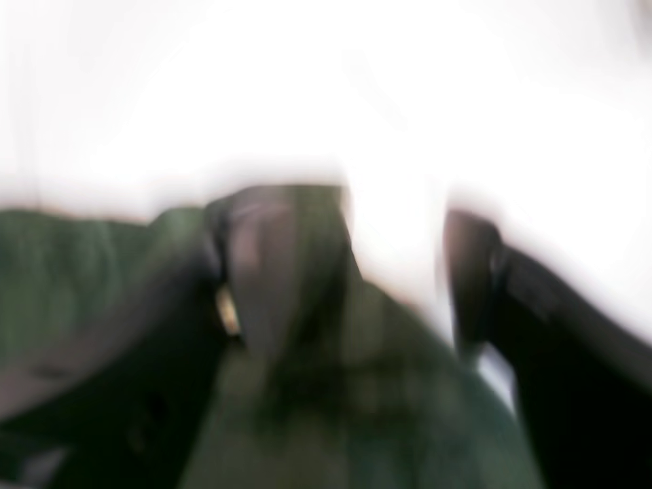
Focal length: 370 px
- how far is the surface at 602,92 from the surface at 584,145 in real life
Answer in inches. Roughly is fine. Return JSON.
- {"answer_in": 1}
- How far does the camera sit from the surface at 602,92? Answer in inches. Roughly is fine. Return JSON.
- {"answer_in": 7}
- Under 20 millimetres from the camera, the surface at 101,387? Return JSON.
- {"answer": false}
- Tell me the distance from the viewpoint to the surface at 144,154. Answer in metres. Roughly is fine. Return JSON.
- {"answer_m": 0.20}
